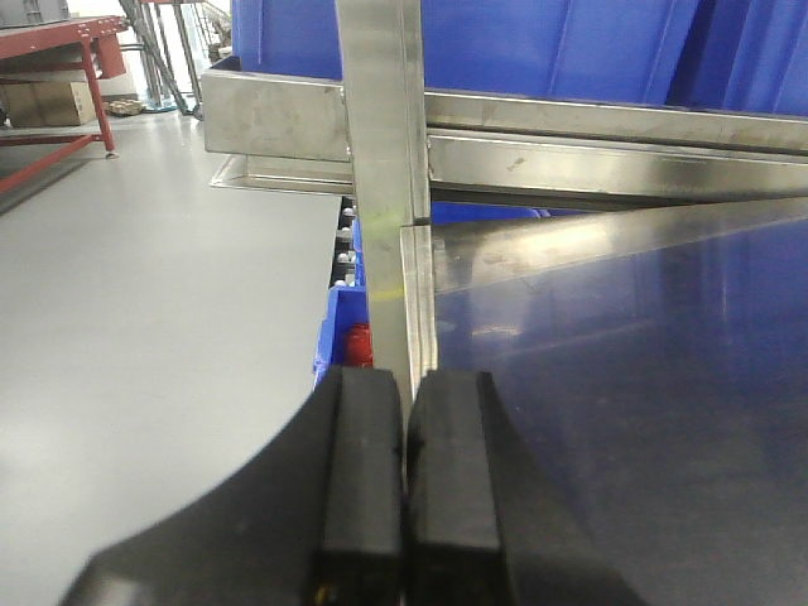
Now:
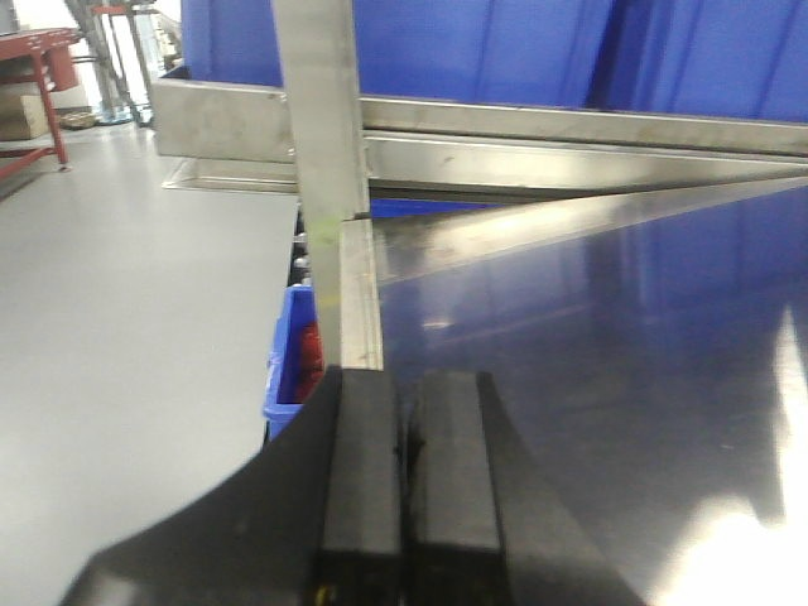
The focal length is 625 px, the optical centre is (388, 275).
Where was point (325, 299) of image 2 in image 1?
[379, 307]
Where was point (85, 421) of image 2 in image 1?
[125, 411]
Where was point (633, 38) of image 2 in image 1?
[726, 29]
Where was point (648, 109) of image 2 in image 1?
[744, 108]
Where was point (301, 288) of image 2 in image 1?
[345, 287]
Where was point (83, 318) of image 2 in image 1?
[126, 307]
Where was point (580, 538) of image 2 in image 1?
on the gripper
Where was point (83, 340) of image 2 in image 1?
[125, 328]
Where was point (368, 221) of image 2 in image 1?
[428, 227]
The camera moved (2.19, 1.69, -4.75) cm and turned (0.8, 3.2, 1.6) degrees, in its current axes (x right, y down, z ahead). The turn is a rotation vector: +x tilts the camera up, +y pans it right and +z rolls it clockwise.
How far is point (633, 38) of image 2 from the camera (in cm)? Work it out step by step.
In image 1: (726, 29)
Lens distortion: small
Corrected for the turn = (726, 29) rotated by (-0.8, -3.2, -1.6) degrees = (674, 37)
Disparity in x = 674 − 633 = 41 px
Pixels from centre = 674 − 388 = 286 px
Depth = (focal length × move right − pixels from centre × move ahead) ÷ disparity = (625 × 2.19 − 286 × (-4.75)) ÷ 41 = (1368.75 − (-1358.5)) ÷ 41 = 2727.25 ÷ 41 = 66.5 cm
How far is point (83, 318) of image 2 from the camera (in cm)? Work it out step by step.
In image 1: (126, 307)
Lens distortion: small
Corrected for the turn = (126, 307) rotated by (-0.8, -3.2, -1.6) degrees = (85, 325)
Disparity in y = 325 − 318 = 7 px, too small to triangulate
Depth by eye ≈ 200.2 cm
